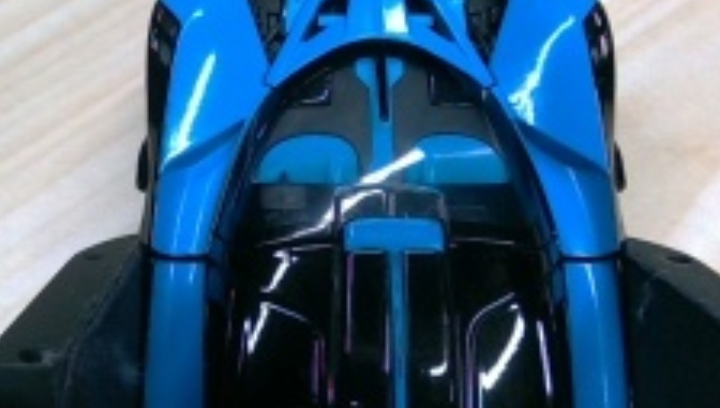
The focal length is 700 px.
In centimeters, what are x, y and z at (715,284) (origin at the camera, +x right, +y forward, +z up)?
(3.9, 7.9, -0.9)

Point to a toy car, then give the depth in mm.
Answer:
(380,171), 85 mm

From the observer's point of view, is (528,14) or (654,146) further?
(654,146)

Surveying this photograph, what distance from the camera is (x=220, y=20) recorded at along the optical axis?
9.1cm

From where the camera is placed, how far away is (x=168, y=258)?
8.2cm

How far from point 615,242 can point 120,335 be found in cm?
5.9

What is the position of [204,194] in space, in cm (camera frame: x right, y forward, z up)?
(-1.9, 8.4, 0.1)

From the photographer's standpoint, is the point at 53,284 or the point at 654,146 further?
the point at 654,146

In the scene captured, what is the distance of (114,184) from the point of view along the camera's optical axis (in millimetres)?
138

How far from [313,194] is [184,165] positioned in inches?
0.64

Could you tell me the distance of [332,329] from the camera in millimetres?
78

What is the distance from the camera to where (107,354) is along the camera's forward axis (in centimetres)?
7.1

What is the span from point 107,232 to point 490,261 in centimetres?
8.1

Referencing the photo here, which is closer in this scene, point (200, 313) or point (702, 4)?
point (200, 313)

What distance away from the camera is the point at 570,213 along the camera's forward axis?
0.279ft

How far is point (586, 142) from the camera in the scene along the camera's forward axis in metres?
0.088

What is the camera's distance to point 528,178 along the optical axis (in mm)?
86
